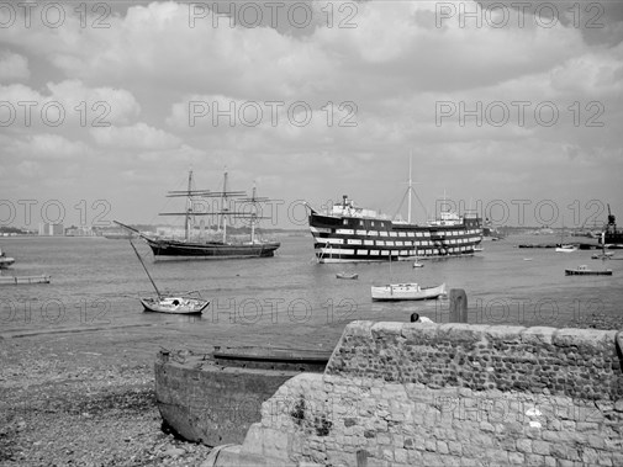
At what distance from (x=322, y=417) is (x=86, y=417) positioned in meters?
8.99

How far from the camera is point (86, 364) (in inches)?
935

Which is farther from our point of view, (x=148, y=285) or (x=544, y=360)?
(x=148, y=285)

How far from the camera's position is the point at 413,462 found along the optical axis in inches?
344

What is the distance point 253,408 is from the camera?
12.4m

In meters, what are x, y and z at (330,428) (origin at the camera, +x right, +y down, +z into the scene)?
(0.29, 3.08, 9.45)

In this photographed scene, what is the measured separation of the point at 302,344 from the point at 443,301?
67.6ft

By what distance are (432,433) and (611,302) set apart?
1431 inches

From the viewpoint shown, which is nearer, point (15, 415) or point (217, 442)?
point (217, 442)

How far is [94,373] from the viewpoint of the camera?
70.4ft

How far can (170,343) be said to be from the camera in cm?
2856

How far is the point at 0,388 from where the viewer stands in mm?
19670

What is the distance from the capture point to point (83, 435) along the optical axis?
569 inches

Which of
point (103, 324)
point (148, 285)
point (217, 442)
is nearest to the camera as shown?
point (217, 442)

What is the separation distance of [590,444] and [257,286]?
179 ft

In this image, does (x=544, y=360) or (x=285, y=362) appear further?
(x=285, y=362)

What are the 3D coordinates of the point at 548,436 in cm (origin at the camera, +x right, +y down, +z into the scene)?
(310, 267, 784)

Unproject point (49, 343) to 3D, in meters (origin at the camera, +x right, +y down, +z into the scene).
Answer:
(-12.88, 5.41, 29.38)

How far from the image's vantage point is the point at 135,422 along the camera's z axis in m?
15.2

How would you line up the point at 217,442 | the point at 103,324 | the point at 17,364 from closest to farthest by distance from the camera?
the point at 217,442
the point at 17,364
the point at 103,324

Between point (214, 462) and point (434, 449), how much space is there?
13.6 feet

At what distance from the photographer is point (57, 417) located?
631 inches

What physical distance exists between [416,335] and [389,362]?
2.01 feet
